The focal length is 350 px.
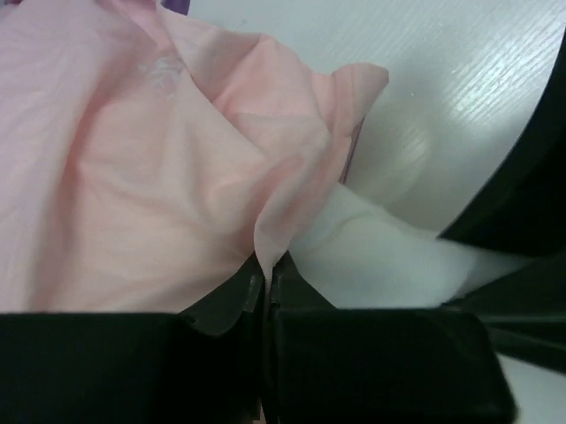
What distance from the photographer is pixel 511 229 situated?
11.9 cm

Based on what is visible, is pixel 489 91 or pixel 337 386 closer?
pixel 337 386

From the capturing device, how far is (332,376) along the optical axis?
0.100 feet

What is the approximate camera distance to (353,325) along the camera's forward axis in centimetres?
3.3

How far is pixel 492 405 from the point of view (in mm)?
30

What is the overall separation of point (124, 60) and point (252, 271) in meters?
0.183

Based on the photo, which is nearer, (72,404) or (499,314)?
(72,404)

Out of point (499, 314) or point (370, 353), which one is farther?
point (499, 314)

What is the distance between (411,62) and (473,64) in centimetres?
4.0

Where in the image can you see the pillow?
(371, 258)

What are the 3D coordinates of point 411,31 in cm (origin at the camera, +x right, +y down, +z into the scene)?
(8.8, -12.9, 23.9)

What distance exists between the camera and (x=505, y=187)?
112 mm

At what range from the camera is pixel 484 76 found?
23.1 cm

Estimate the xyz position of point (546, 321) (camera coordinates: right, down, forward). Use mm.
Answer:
(68, 27, 88)

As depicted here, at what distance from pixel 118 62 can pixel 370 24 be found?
0.573 feet

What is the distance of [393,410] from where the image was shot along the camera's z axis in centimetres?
2.9

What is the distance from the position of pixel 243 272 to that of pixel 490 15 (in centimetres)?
23.8

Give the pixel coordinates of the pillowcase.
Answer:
[159, 177]

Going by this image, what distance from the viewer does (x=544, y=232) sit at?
0.382ft
